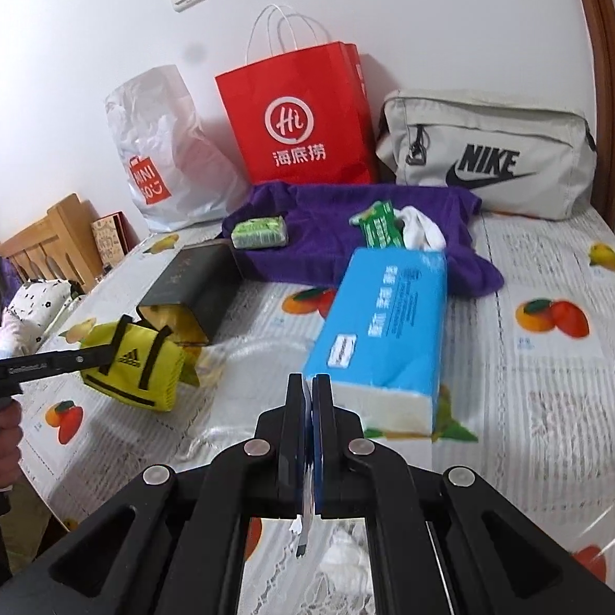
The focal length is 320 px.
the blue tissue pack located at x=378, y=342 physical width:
8.5 cm
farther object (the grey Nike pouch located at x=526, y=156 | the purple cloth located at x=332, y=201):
the purple cloth
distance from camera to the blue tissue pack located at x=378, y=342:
20.6 cm
